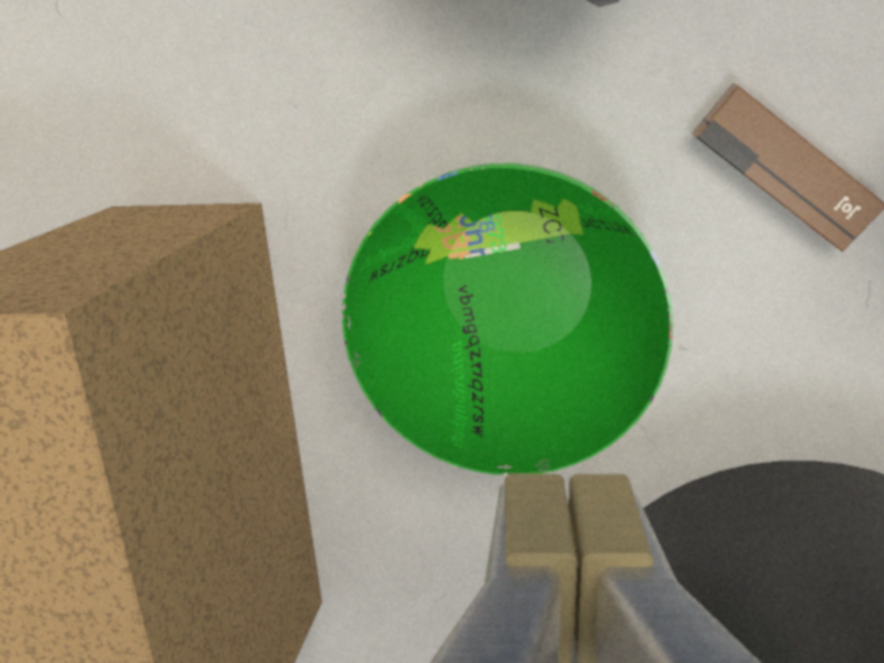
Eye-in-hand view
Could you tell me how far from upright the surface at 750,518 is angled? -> 3°
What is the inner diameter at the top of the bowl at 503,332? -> 108 millimeters
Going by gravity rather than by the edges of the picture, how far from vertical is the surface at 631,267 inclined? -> 30°
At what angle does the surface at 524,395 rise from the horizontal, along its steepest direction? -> 55°
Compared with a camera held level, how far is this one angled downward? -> 66°
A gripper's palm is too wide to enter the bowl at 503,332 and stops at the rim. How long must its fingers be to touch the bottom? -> 51 millimeters
